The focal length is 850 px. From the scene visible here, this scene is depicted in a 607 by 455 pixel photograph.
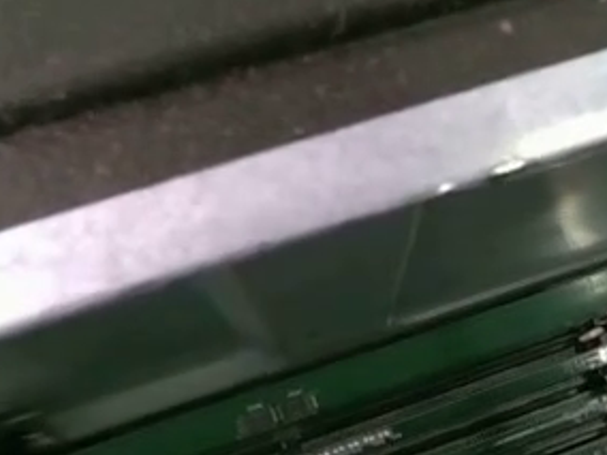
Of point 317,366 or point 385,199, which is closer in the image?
point 385,199

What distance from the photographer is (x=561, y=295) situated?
0.190 m

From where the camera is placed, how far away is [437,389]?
7.33 inches

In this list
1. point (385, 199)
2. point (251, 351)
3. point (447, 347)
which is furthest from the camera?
point (447, 347)

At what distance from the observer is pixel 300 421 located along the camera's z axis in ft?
0.612

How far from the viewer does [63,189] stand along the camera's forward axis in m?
0.046

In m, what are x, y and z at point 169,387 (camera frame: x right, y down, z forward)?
(-0.027, 0.033, 0.180)

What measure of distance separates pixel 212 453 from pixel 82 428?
0.027 meters

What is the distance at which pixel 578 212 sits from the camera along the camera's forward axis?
130mm

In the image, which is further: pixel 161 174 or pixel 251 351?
pixel 251 351

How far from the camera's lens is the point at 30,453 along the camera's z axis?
0.617 ft

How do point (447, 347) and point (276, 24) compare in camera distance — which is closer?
point (276, 24)

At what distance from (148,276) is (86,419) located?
14.7 centimetres

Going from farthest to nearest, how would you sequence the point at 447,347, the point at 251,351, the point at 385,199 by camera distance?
1. the point at 447,347
2. the point at 251,351
3. the point at 385,199

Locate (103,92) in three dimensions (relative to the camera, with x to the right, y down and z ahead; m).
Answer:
(-0.010, -0.007, 0.046)

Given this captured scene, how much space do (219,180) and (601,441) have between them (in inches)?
6.24

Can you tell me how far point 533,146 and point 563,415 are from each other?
150mm

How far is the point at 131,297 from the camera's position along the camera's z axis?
46 millimetres

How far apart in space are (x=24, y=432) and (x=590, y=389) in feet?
0.387

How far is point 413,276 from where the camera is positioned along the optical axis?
136 millimetres

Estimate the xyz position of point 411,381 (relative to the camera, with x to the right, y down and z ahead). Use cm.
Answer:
(2.4, 3.4, 18.7)

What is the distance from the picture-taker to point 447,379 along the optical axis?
0.186 meters
